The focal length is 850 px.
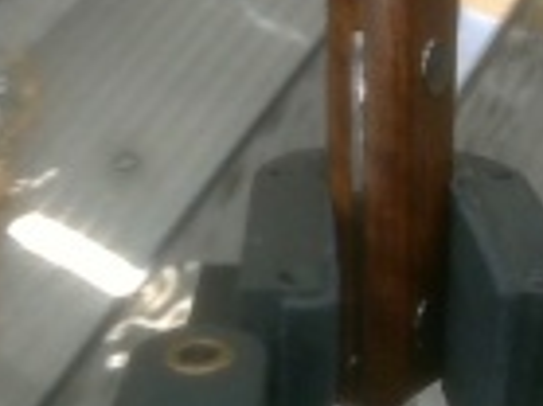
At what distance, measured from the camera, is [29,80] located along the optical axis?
0.345 metres

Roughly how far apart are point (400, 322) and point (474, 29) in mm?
259

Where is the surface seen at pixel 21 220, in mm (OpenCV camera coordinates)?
(-90, 6, 310)

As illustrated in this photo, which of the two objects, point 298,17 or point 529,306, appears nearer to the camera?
point 529,306

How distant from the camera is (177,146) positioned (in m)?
0.318

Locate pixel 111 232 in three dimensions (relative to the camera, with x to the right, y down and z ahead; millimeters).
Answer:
(-56, 10, 303)

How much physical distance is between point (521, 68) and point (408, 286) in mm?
191

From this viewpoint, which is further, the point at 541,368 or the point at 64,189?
the point at 64,189

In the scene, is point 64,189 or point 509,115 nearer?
point 509,115

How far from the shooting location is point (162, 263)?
211 millimetres

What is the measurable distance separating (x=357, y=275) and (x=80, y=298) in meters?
0.214

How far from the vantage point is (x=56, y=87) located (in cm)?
34.1

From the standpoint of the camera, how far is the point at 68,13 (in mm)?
361

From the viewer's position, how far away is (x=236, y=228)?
0.773 ft

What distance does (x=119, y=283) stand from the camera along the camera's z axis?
0.958 feet

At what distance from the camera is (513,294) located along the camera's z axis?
0.073 metres

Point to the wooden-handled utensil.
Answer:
(392,44)

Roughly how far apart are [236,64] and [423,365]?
0.255 metres
